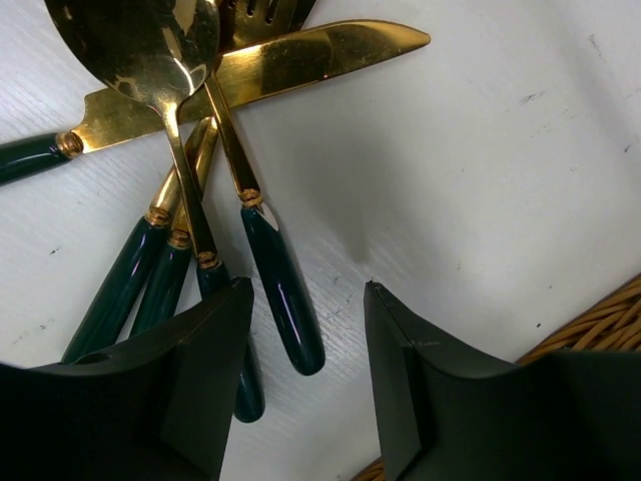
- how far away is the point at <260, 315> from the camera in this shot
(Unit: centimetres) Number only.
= 16.4
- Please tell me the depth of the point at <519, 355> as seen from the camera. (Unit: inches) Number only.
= 7.7
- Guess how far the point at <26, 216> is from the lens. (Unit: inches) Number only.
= 5.3
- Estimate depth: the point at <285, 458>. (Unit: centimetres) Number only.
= 20.6
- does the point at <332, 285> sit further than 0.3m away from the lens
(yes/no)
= No.
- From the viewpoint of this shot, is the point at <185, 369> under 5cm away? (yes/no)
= No.
